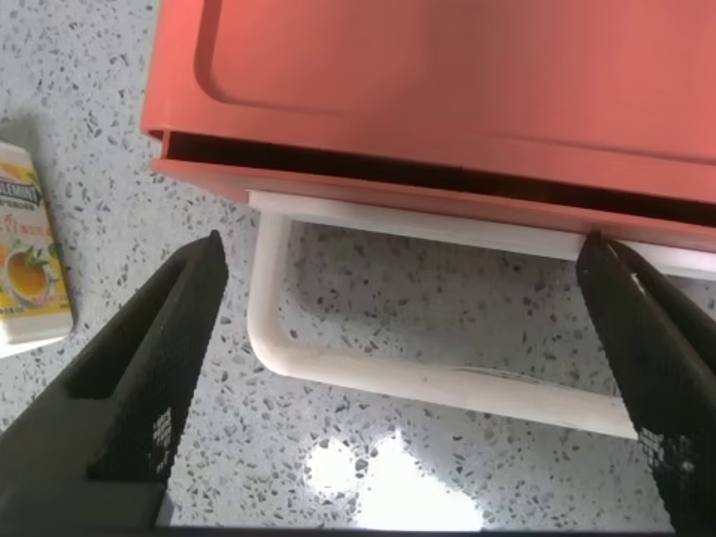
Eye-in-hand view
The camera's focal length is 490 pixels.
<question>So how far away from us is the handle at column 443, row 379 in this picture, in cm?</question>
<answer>14.3 centimeters, roughly.</answer>
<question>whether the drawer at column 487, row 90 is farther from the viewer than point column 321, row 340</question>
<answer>no</answer>
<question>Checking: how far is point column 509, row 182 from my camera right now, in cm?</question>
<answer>Roughly 10.7 centimeters.</answer>
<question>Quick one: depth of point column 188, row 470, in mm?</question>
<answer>Close to 197 millimeters.</answer>
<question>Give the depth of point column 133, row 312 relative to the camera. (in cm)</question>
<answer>Somewhere near 9.1 centimeters.</answer>
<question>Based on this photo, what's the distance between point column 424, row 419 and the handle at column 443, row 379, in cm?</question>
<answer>Around 4.9 centimeters, point to point.</answer>
